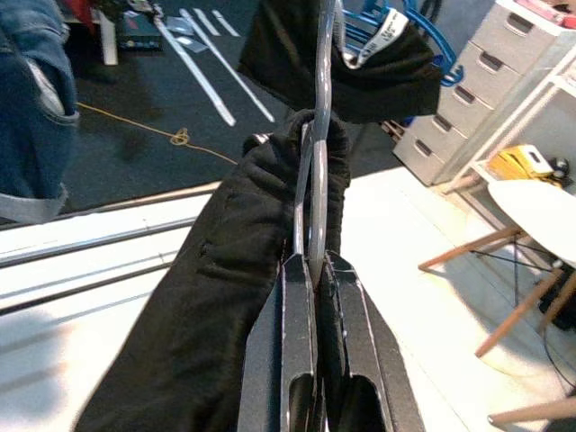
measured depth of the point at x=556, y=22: 1.318 metres
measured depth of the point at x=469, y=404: 1.106 metres
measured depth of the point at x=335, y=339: 0.073 metres
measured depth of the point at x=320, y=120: 0.111 metres
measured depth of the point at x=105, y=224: 1.037 metres
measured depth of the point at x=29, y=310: 0.855 metres
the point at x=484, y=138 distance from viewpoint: 1.646 metres
